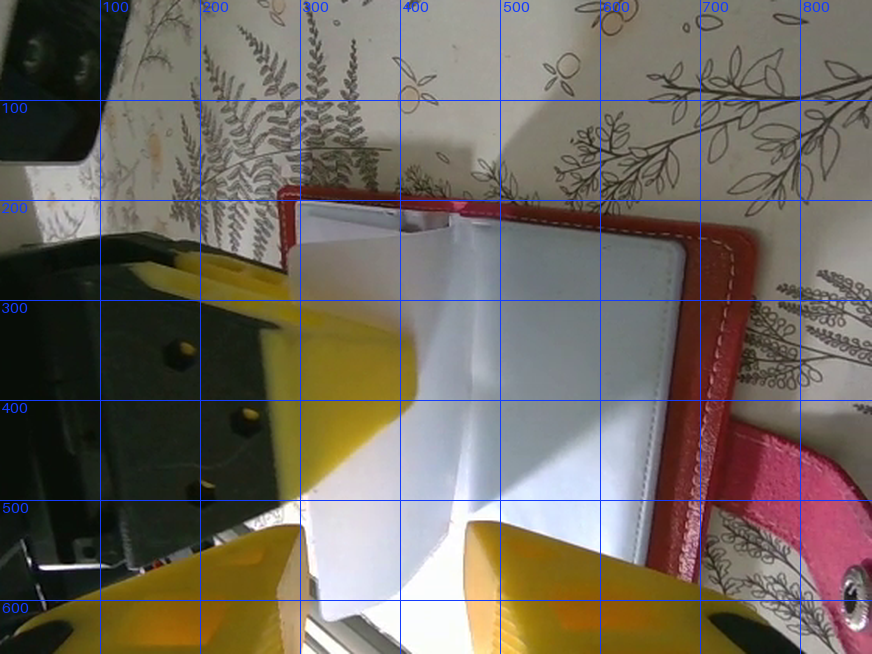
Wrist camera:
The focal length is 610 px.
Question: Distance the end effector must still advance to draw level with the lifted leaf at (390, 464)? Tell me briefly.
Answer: Around 55 millimeters to go.

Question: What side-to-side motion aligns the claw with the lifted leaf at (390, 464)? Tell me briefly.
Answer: 2 millimeters to the right.

